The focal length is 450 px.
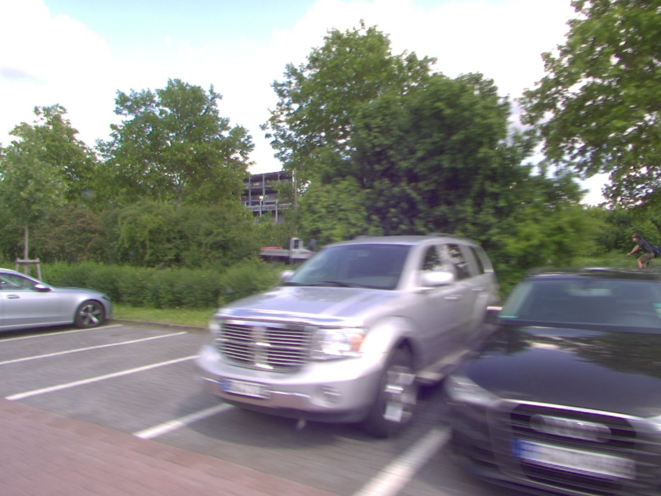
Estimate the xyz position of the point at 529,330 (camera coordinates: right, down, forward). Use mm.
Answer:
(1588, 630, 3462)

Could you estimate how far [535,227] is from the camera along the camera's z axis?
35.9 ft

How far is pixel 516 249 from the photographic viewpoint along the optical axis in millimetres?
10976

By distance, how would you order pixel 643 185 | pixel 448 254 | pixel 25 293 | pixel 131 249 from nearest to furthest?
pixel 448 254
pixel 25 293
pixel 131 249
pixel 643 185

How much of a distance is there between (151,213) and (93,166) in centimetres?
2332

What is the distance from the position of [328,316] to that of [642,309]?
3.33 meters

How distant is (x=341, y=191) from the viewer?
41.1 feet

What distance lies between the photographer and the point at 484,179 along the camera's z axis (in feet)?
42.2

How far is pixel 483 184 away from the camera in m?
11.8

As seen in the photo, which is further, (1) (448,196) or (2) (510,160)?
(1) (448,196)

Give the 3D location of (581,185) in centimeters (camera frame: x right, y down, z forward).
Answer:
(663, -158, 1145)

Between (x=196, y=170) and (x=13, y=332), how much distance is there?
74.1 feet

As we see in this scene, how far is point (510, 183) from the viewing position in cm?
1181

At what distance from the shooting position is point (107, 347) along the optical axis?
8.60 metres

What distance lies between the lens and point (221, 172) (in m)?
30.3

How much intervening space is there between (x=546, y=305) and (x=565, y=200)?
7.92 m

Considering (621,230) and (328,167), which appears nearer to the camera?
(328,167)

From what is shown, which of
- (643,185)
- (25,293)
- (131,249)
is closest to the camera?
(25,293)

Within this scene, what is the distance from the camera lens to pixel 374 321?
379 cm

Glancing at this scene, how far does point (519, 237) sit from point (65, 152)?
3738 centimetres

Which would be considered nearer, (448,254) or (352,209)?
(448,254)

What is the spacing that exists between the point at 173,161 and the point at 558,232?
2621 centimetres

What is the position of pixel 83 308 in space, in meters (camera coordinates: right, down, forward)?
(-5.78, 1.39, 11.15)
